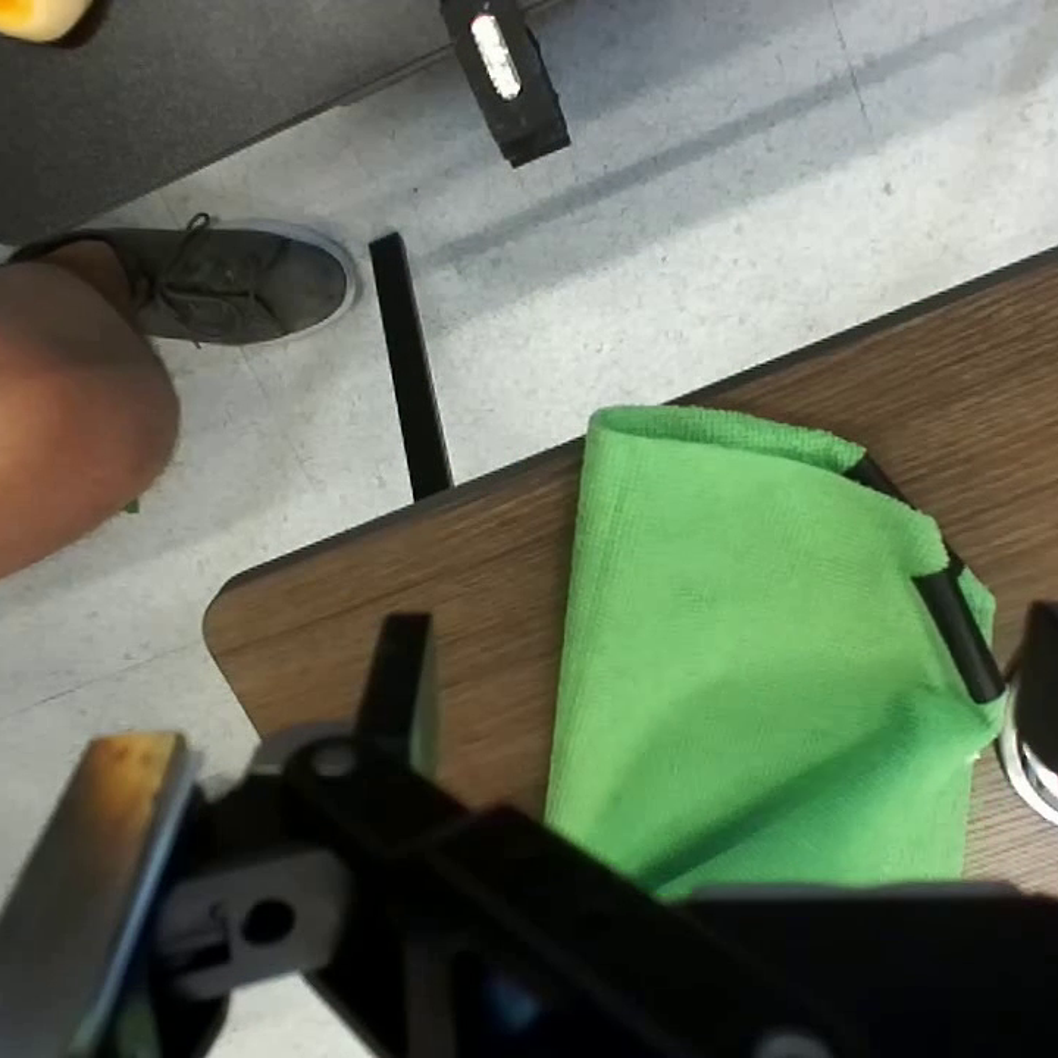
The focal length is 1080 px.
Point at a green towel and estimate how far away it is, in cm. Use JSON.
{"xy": [769, 739], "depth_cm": 36.6}
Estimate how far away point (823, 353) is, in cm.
32.8
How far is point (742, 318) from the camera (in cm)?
100.7
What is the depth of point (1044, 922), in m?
0.093
